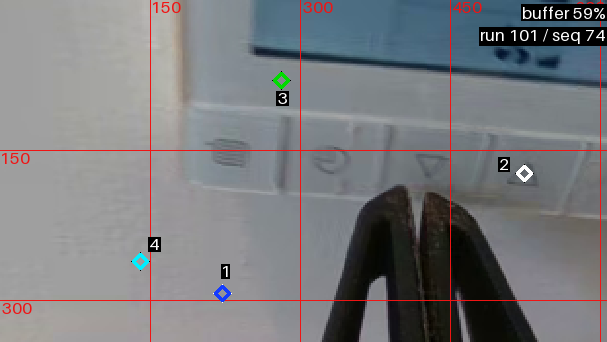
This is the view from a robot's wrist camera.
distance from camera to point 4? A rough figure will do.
Approx. 16 cm

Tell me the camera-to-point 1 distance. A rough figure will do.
Approx. 16 cm

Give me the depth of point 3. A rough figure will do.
Approx. 11 cm

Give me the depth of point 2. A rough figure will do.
Approx. 12 cm

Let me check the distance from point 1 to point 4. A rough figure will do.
Approx. 2 cm

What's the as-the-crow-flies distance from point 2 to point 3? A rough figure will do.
Approx. 4 cm

